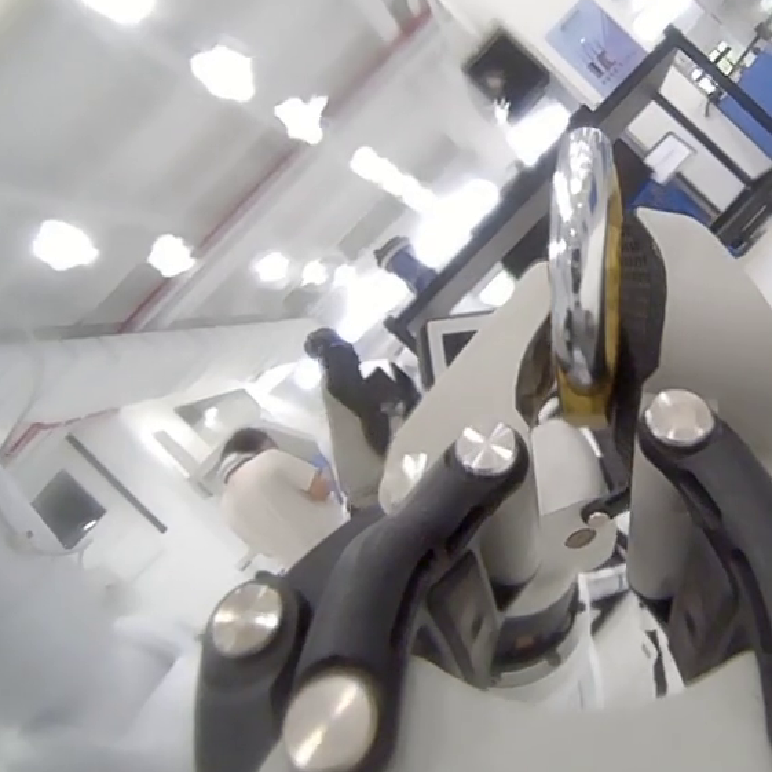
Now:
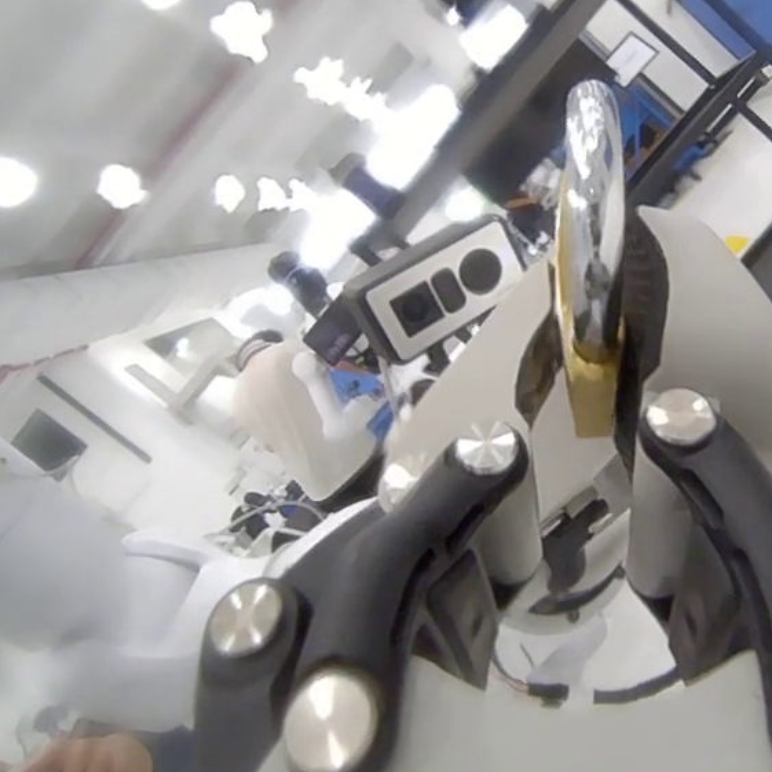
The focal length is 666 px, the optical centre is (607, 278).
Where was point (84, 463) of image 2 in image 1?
[101, 528]
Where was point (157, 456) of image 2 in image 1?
[172, 526]
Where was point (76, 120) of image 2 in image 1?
[137, 191]
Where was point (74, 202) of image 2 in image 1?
[126, 269]
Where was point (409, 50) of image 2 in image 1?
[455, 142]
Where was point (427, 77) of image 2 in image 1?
[471, 168]
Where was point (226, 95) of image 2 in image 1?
[280, 175]
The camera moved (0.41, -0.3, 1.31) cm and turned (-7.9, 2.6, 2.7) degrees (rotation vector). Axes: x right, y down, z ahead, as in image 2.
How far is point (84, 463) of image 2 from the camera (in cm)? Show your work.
Same point in image 1: (101, 528)
Lens distortion: too large to triangulate
Estimated depth ≈ 462.1 cm
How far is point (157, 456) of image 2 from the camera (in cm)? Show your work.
Same point in image 1: (172, 526)
Lens distortion: too large to triangulate
Estimated depth ≈ 477.6 cm
